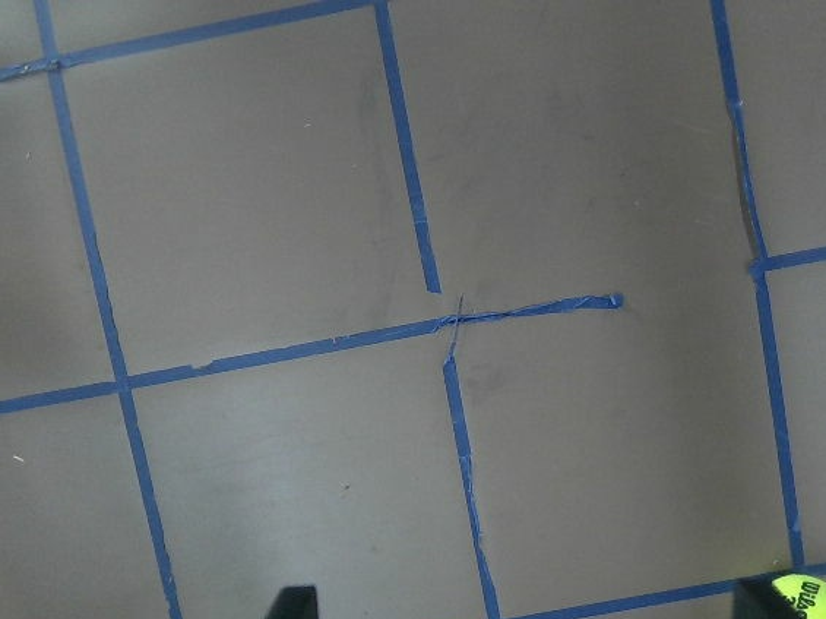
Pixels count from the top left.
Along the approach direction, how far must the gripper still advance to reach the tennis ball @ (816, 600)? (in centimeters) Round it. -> Approximately 31 centimeters.
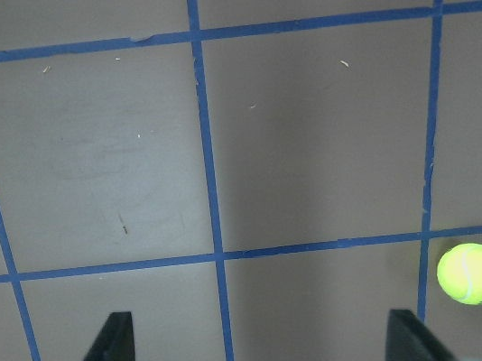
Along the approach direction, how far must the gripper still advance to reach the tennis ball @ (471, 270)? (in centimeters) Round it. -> Approximately 28 centimeters.
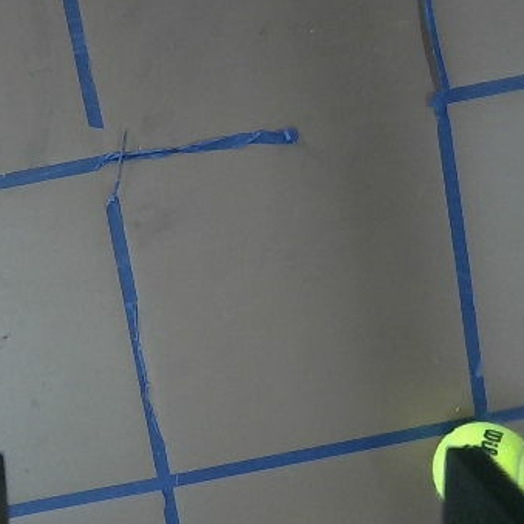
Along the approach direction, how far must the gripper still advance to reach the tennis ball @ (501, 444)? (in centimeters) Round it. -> Approximately 32 centimeters.
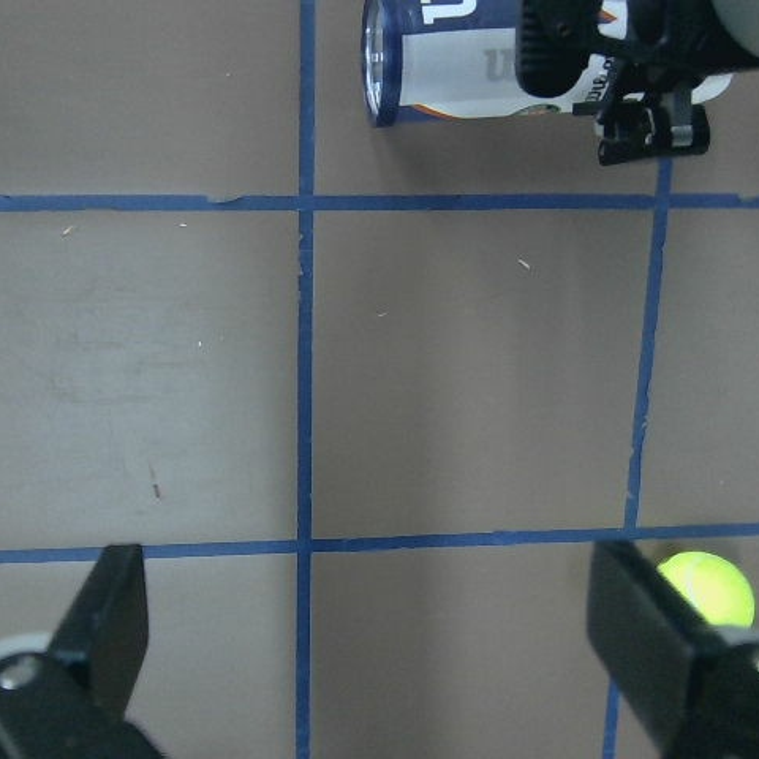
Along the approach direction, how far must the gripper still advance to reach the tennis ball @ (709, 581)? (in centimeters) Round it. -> Approximately 32 centimeters.
